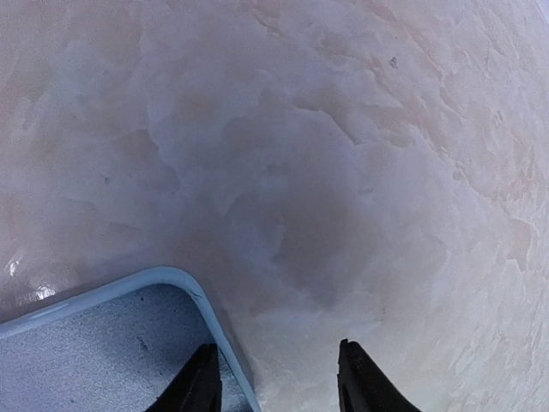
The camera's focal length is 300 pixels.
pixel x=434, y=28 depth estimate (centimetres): 11.5
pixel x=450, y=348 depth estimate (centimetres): 13.2
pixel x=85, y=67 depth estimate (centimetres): 8.0
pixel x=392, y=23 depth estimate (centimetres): 10.8
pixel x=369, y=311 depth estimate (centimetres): 11.4
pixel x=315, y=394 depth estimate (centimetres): 11.1
